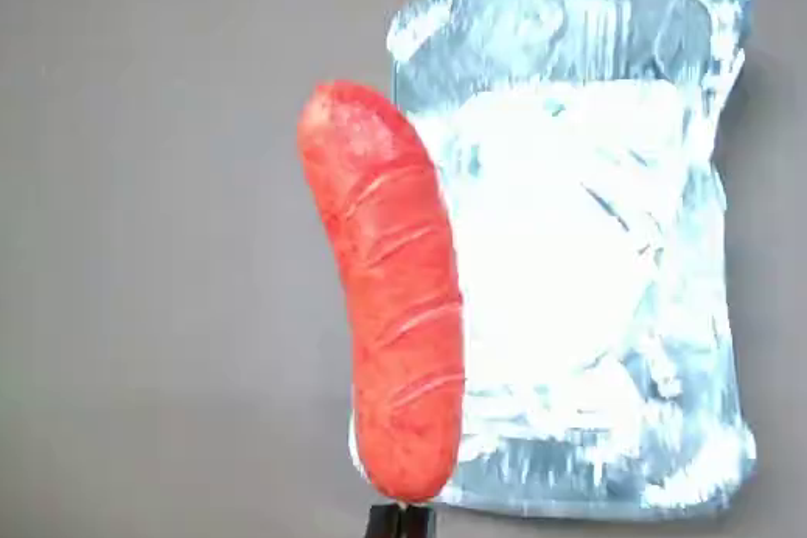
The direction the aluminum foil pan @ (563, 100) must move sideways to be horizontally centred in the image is left.
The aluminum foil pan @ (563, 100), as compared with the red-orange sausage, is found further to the right in the image.
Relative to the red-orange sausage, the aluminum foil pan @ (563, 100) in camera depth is farther.
